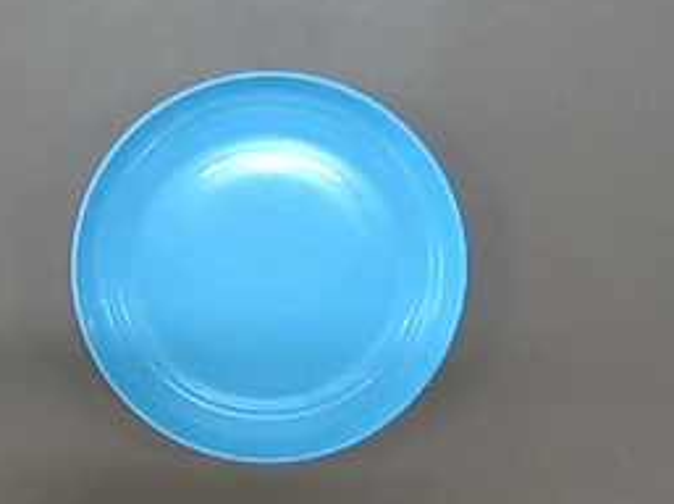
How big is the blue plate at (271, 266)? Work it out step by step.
True size ≈ 19.7 cm
Edge pixels: (91, 356), (445, 179)
Size in pixels = √((445 - 91)² + (356 - 179)²) = 396 px
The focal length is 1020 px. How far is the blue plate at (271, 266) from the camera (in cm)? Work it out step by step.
Distance from the camera = focal length · true size / size in pixels = 1020 · 19.7 / 396 = 50.7 cm
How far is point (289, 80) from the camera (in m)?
0.494
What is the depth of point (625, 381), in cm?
54.3
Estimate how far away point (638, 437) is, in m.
0.548
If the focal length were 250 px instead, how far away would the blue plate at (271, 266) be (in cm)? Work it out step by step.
Distance from the camera = focal length · true size / size in pixels = 250 · 19.7 / 396 = 12.4 cm
